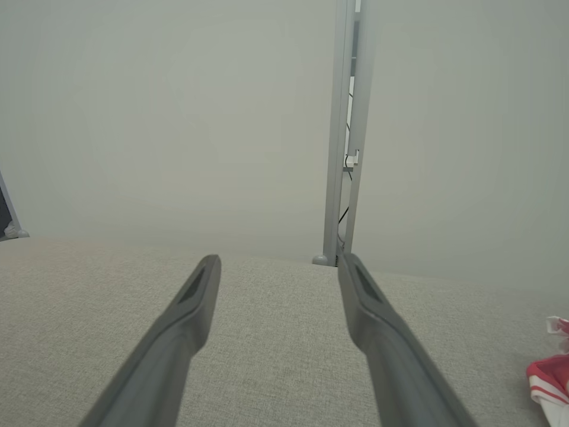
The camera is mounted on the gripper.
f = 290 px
Do you think point (265,308) or point (138,73) is closer to the camera?
Out of point (265,308) and point (138,73), closest to the camera is point (265,308).

How far does the camera sit from point (405,164)?
The z-distance from the camera to point (405,164) is 60.5 centimeters.

I want the depth gap: how far behind point (382,149) is point (44,209)?
The distance from the camera to point (44,209) minus the distance to point (382,149) comes out to 16.9 centimeters.

Let me know the depth of point (328,385).
Measured from the camera, point (328,385) is 23.5 centimeters away.

Distance of point (382,149) relative to point (328,385)?
The estimated distance from point (382,149) to point (328,385) is 48.7 centimeters.

